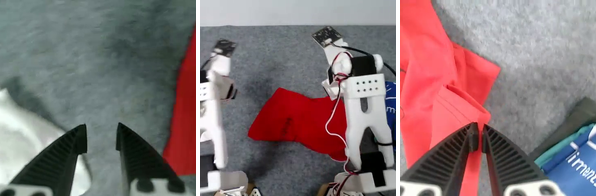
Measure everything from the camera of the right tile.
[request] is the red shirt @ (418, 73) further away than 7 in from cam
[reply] Yes
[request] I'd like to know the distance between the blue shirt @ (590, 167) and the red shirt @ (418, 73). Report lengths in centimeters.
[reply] Approximately 24.4 cm.
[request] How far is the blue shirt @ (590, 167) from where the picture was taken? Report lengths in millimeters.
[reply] 238 mm or so.
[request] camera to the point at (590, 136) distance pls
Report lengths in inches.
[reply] 9.6 in.
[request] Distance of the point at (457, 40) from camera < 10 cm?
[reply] No
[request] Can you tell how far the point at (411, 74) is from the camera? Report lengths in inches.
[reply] Around 8.7 in.
